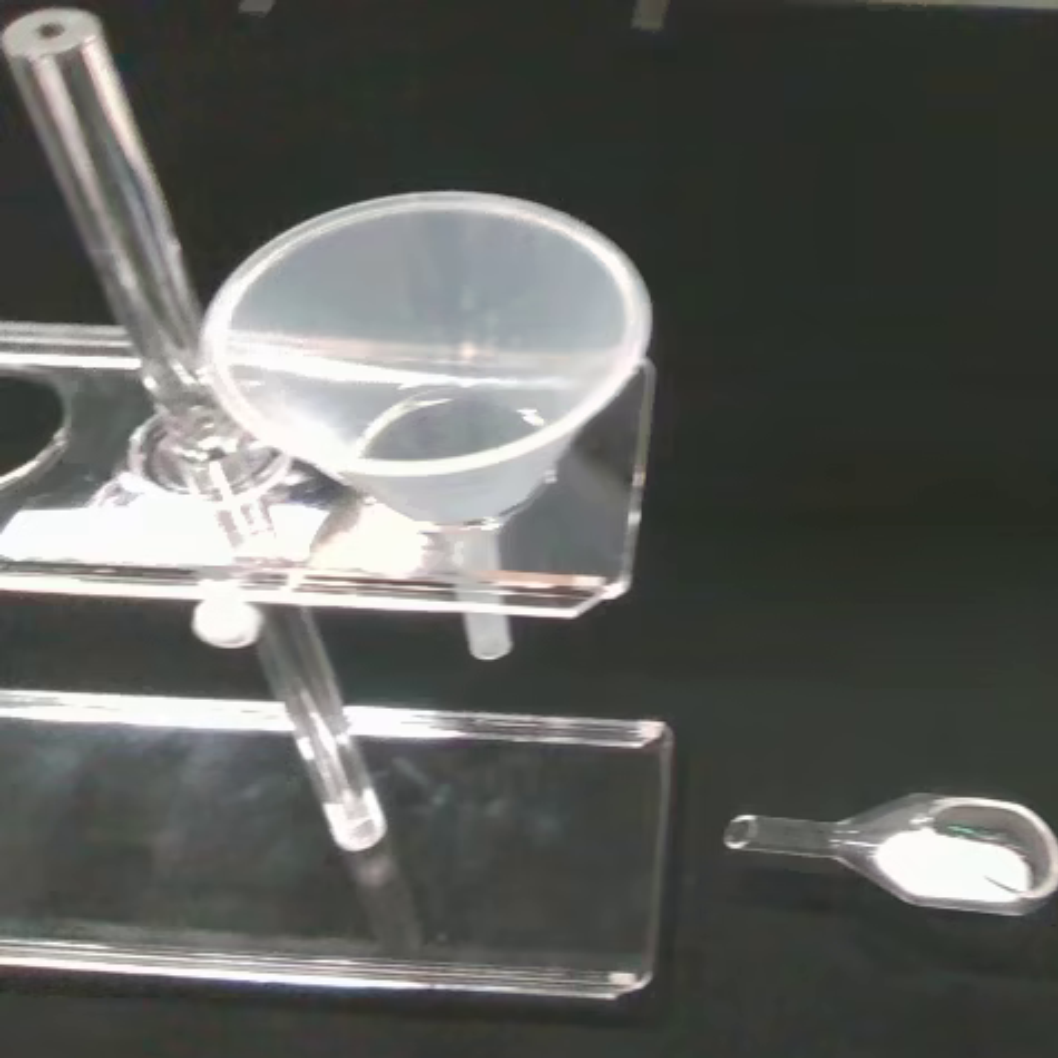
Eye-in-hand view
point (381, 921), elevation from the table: 0.0 centimeters
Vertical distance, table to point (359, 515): 18.0 centimeters
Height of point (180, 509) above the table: 18.0 centimeters
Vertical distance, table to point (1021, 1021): 0.0 centimeters
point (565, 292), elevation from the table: 21.3 centimeters
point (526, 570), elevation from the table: 18.1 centimeters
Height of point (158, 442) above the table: 18.2 centimeters
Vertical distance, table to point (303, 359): 20.3 centimeters
